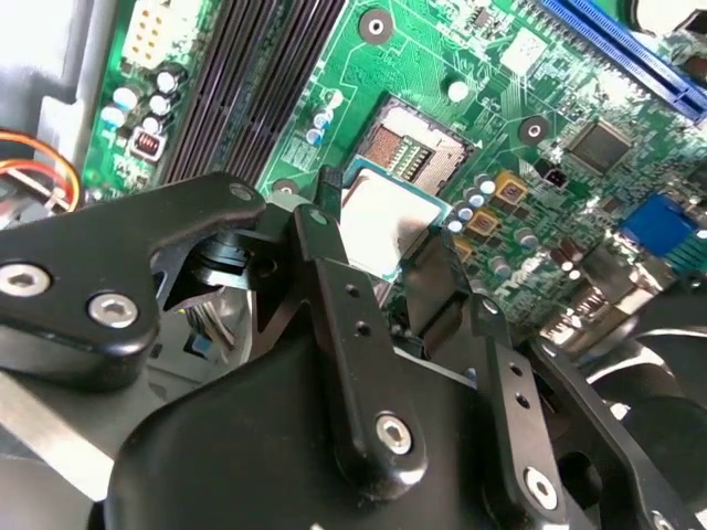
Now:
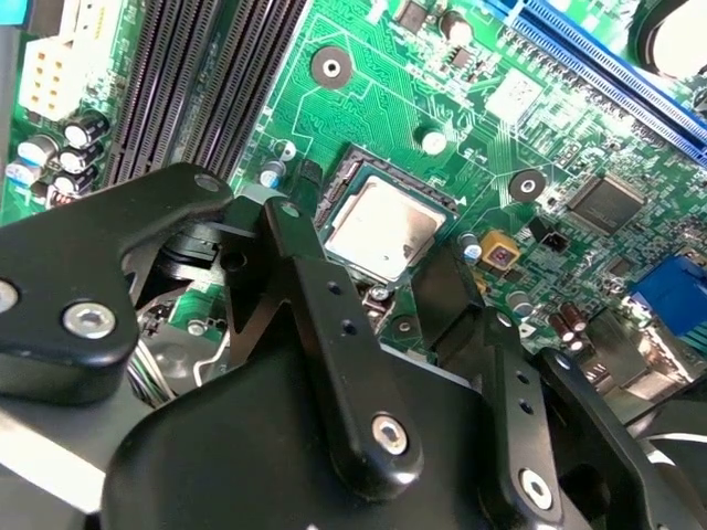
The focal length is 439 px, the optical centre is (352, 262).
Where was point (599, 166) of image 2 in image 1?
[593, 113]
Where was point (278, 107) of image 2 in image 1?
[330, 60]
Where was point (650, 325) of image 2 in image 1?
[637, 259]
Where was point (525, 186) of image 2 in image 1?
[531, 130]
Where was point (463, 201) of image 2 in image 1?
[479, 144]
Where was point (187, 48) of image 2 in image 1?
[261, 7]
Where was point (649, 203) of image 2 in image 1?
[635, 147]
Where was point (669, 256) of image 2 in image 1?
[653, 195]
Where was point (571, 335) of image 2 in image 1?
[570, 264]
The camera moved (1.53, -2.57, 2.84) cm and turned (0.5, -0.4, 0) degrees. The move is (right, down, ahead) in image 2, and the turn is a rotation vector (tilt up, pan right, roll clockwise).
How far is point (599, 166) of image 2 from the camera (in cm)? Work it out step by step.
Match in image 1: (593, 113)
Lens distortion: small
With the camera's turn undone = (593, 113) rotated by (-0.5, 0.4, 0) degrees = (596, 117)
Shift in y = 117 − 166 = -49 px
Pixels from centre = 117 − 262 = -145 px
Depth = (focal length × move down − pixels from centre × move ahead) / shift = (439 × (-2.57) − (-145) × 2.84) / (-49) = (-1128.23 − (-411.8)) / (-49) = -716.43 / (-49) = 14.6 cm
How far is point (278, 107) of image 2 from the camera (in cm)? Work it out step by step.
Match in image 1: (330, 60)
Lens distortion: small
With the camera's turn undone = (330, 60) rotated by (-0.5, 0.4, 0) degrees = (333, 65)
Shift in x = 333 − 278 = 55 px
Pixels from centre = 333 − 352 = -19 px
Depth = (focal length × move right − pixels from centre × move ahead) / shift = (439 × 1.53 − (-19) × 2.84) / 55 = (671.67 − (-53.96)) / 55 = 725.63 / 55 = 13.2 cm
